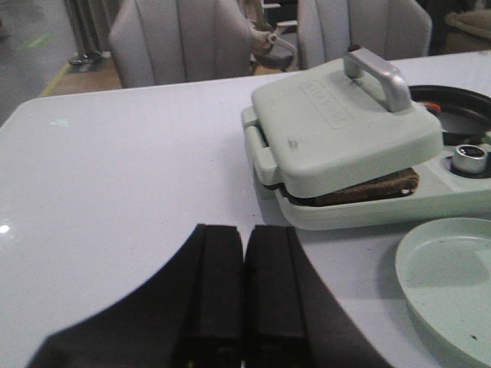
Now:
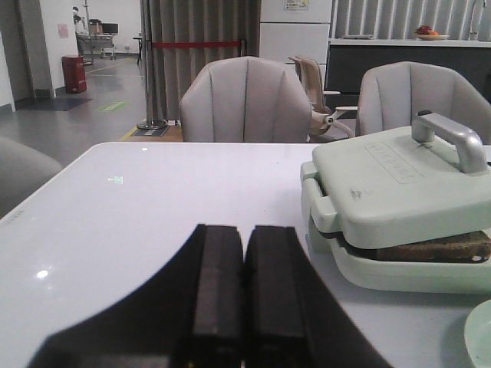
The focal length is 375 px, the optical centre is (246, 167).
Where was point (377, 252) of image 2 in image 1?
[316, 199]
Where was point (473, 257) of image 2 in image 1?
[402, 191]
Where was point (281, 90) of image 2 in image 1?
[216, 12]
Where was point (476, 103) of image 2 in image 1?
[412, 10]
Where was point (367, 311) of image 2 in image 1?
[312, 250]
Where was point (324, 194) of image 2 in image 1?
[265, 143]
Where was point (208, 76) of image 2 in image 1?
[134, 3]
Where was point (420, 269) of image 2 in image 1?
[355, 208]
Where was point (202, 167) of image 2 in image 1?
[143, 117]
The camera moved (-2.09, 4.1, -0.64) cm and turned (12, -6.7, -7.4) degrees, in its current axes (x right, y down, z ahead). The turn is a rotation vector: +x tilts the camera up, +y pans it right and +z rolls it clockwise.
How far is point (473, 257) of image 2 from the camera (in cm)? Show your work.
Match in image 1: (402, 191)
Lens distortion: small
With the camera's turn undone = (402, 191) rotated by (-12, 6.7, 7.4) degrees = (454, 301)
Disparity in y = 301 − 257 = 44 px
Pixels from centre = 301 − 167 = 134 px
Depth = (focal length × move down − pixels from centre × move ahead) ÷ disparity = (375 × 4.1 − 134 × (-0.64)) ÷ 44 = (1537.5 − (-85.76)) ÷ 44 = 1623.26 ÷ 44 = 36.9 cm
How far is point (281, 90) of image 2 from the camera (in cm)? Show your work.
Match in image 1: (216, 12)
Lens distortion: small
With the camera's turn undone = (216, 12) rotated by (-12, 6.7, 7.4) degrees = (275, 98)
Disparity in y = 98 − 90 = 8 px, too small to triangulate
Depth ≈ 143.6 cm
